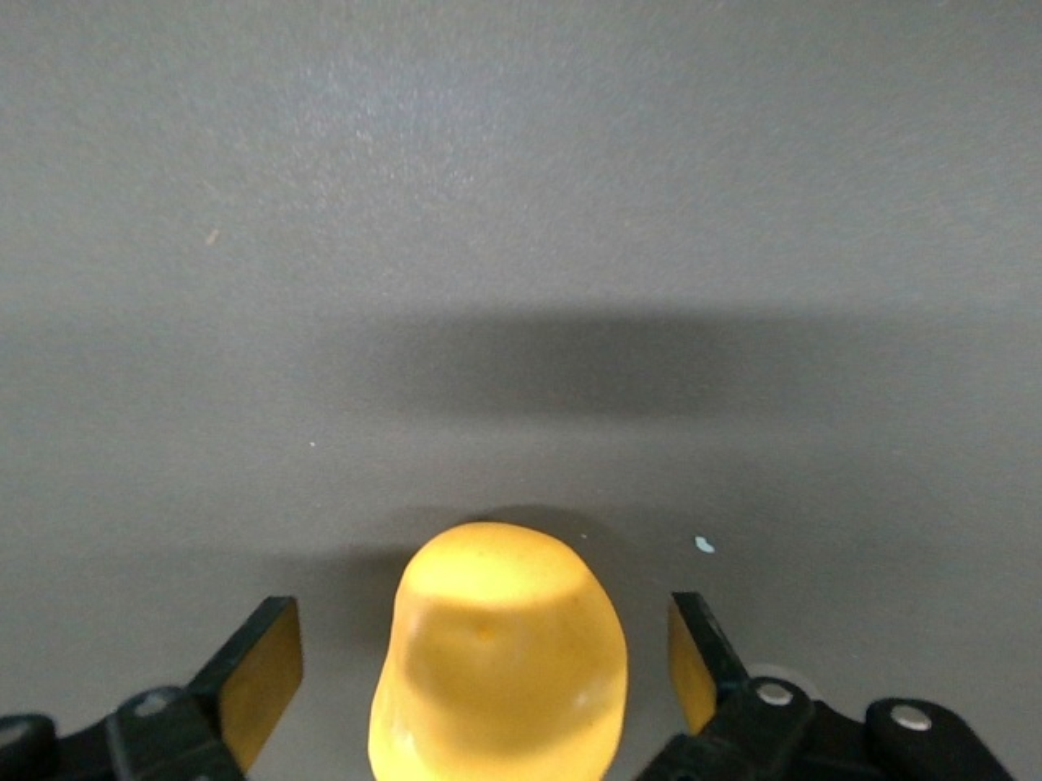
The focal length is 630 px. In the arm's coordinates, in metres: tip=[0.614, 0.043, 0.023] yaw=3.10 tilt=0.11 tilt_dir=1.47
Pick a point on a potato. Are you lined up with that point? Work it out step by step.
Potato: at (499, 654)
Going straight down, the gripper lands at: (486, 635)
Gap right in the picture ~ 0.004 m
Gap up in the picture ~ 0.005 m (measured parallel to the ground, though from here the point appears below the landing spot)
Picture right, in the arm's axes = (cos(yaw), sin(yaw)) = (cos(3.10), sin(3.10)) = (-0.999, 0.042)
Picture up, in the arm's axes = (-sin(yaw), cos(yaw)) = (-0.042, -0.999)
Move = gap right * picture right + gap up * picture up = 0.004 * (-0.999, 0.042) + 0.005 * (-0.042, -0.999) = (-0.004, -0.005) m
New position = tip + move = (0.614, 0.043) + (-0.004, -0.005) = (0.610, 0.038) m
Length of the move = sqrt((-0.004)**2 + (-0.005)**2) = 0.006 m
Lined up (within 0.02 m)? 0.006 < 0.02, so yes
